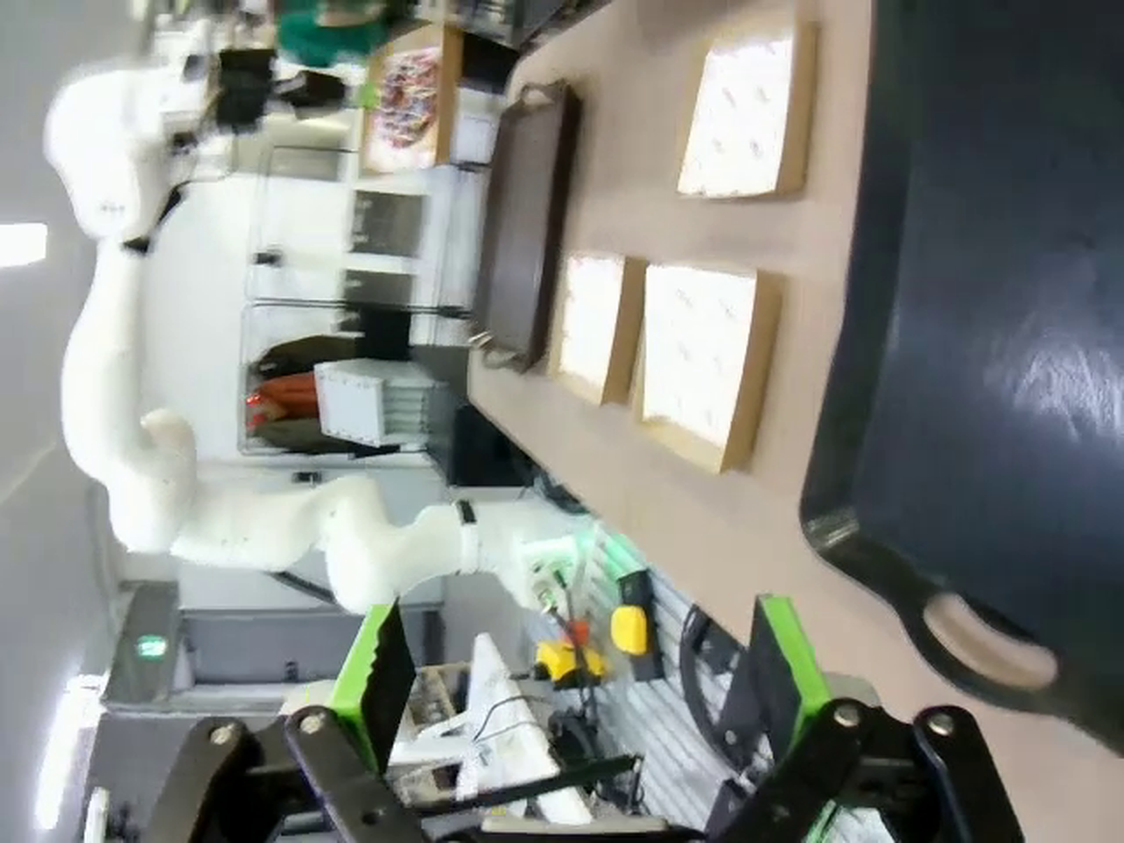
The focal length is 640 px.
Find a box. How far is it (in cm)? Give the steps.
Pixel: (705, 359)
Opposite edges: (693, 462), (715, 272)
Apparent span = √((715 − 693)² + (462 − 272)²) = 191 px
Real span ≈ 14.8 cm
Depth = focal length × real span ÷ apparent span = 640 × 14.8 ÷ 191 = 49.6 cm
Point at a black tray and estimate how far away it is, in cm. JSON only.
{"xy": [966, 473], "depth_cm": 28.5}
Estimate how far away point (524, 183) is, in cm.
88.4
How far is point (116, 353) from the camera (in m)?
0.577
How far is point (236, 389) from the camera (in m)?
3.833
